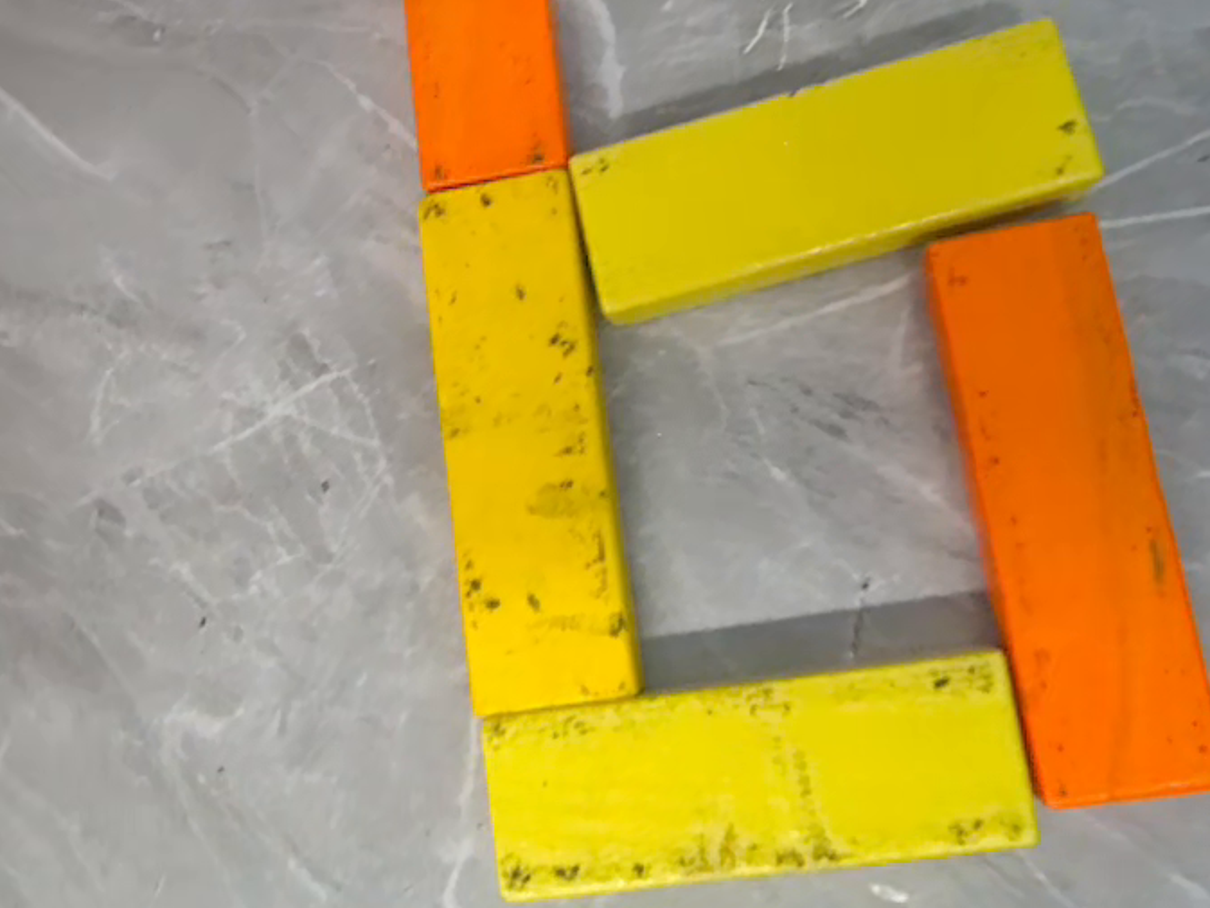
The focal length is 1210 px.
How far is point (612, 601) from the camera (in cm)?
21.2
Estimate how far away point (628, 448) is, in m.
0.231
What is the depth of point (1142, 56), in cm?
22.6
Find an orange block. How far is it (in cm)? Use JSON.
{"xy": [1092, 599], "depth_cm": 19.8}
